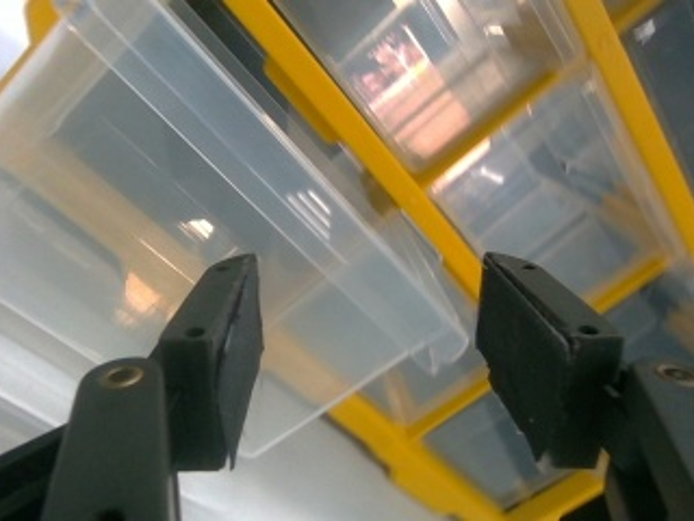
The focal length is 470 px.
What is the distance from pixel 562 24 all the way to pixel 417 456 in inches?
8.96

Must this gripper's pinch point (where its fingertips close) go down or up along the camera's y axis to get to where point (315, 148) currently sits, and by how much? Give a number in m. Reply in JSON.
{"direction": "up", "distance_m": 0.053}

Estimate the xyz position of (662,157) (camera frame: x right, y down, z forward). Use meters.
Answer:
(0.135, -0.044, 0.207)

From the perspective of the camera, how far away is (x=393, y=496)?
272mm

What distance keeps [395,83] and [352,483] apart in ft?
0.642

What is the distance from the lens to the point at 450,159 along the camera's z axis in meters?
0.205

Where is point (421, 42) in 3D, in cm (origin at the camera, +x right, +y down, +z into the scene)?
(2.9, -8.6, 18.6)

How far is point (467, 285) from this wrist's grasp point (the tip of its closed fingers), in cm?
12.8

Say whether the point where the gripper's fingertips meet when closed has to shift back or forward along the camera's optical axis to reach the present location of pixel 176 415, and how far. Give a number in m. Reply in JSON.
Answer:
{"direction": "back", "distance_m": 0.043}

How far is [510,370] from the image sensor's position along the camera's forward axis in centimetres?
9.2

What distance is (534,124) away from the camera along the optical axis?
20.5 centimetres

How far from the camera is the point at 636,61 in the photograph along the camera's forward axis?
19.7cm

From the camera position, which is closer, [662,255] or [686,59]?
[686,59]

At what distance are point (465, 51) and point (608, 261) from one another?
13.4cm

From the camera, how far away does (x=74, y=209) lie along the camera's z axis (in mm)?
174

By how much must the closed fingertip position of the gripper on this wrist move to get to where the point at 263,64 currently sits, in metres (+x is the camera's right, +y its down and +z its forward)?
(-0.036, -0.081, 0.061)

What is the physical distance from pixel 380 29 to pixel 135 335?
5.97 inches

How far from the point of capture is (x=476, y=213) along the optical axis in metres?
0.223

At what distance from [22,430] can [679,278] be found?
283mm

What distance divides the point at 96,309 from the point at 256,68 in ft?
0.355

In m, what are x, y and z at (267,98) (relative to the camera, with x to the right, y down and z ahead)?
(-0.030, -0.062, 0.178)

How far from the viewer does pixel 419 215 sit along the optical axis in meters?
0.208

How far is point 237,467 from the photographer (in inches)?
7.09

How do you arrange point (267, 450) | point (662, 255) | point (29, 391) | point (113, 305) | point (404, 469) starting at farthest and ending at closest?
point (404, 469), point (662, 255), point (267, 450), point (113, 305), point (29, 391)

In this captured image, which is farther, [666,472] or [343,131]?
[343,131]

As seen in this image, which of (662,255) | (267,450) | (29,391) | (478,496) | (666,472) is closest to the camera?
(666,472)

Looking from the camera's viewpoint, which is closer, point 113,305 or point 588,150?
point 113,305
